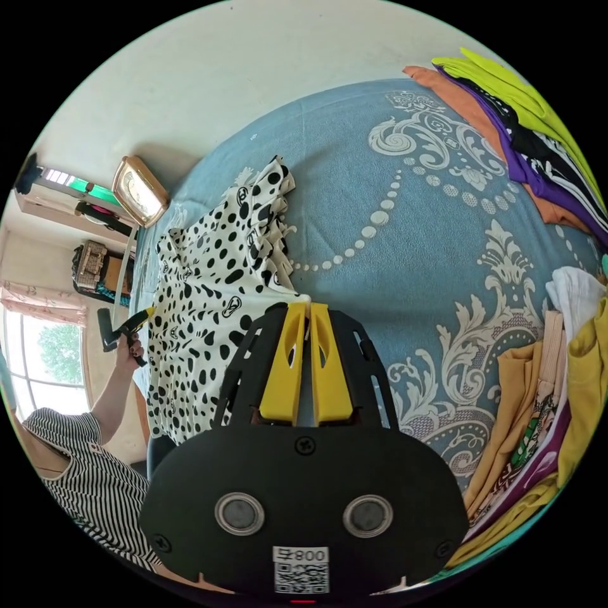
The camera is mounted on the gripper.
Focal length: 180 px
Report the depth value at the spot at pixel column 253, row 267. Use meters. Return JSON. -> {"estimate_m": 0.232}
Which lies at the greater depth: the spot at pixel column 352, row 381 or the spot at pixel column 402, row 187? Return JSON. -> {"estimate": "spot at pixel column 402, row 187"}
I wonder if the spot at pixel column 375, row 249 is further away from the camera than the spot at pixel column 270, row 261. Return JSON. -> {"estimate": false}
